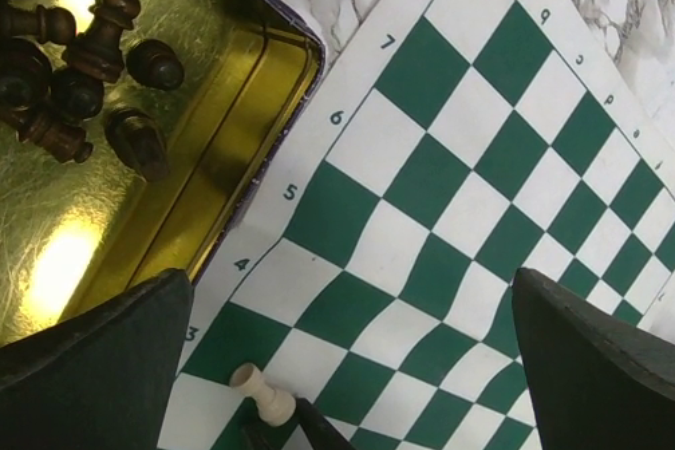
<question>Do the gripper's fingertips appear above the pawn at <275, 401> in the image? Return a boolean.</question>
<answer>true</answer>
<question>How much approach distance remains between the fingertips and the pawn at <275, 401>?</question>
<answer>2.3 centimeters</answer>
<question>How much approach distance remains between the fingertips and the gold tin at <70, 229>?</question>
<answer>4.4 centimeters</answer>
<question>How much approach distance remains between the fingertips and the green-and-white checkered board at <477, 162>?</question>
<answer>12.1 centimeters</answer>
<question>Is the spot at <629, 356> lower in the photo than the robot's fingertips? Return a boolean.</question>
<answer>true</answer>
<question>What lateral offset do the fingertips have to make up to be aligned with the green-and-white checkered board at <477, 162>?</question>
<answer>5.8 centimeters to the right</answer>
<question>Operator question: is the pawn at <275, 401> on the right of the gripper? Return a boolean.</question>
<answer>false</answer>
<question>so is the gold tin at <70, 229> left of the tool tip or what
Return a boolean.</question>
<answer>true</answer>
